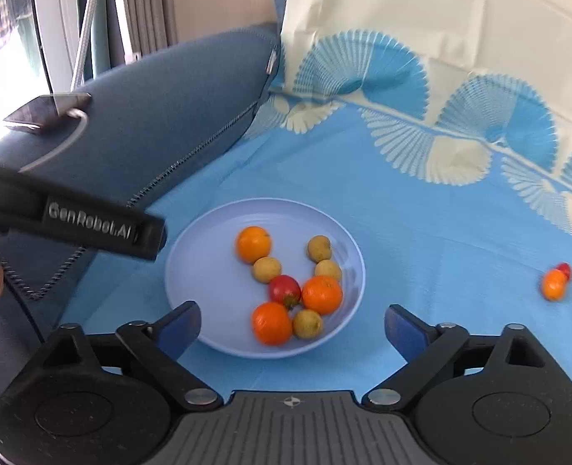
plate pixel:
x=344, y=254
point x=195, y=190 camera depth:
0.394 metres
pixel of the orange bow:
not in the image
